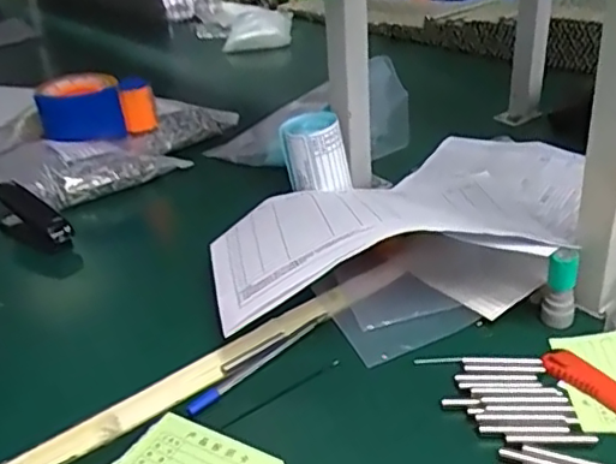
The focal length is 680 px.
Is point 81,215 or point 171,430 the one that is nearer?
point 171,430

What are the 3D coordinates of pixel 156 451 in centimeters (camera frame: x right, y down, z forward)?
(-9.9, 14.4, 45.7)

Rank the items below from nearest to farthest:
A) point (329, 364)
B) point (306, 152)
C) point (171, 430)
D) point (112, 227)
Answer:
1. point (171, 430)
2. point (329, 364)
3. point (306, 152)
4. point (112, 227)

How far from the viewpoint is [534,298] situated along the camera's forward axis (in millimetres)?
559

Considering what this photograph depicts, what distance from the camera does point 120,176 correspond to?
2.797ft

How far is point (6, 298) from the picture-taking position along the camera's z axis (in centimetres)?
134.3

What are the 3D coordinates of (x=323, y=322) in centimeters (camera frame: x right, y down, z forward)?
(1.3, 7.5, 56.8)

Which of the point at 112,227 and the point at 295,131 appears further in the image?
the point at 112,227

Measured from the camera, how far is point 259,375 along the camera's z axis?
0.523 meters

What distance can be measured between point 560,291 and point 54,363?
1228 millimetres

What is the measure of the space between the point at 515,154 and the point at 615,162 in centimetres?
27.4

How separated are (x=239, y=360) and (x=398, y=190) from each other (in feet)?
0.911

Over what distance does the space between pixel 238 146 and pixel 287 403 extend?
19.57 inches

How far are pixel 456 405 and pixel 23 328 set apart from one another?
117.2cm

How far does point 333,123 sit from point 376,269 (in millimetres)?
162

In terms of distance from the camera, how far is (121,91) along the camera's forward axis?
86.7 centimetres

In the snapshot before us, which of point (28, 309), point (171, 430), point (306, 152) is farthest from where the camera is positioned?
point (28, 309)

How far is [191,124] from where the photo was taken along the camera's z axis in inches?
37.99

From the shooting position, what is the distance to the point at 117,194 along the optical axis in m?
0.854

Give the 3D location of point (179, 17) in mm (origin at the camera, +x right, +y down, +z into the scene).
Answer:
(-342, -575, 1846)

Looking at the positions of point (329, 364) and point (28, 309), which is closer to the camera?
point (329, 364)

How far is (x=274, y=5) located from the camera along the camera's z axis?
1780 millimetres

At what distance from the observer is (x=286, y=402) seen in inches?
19.47
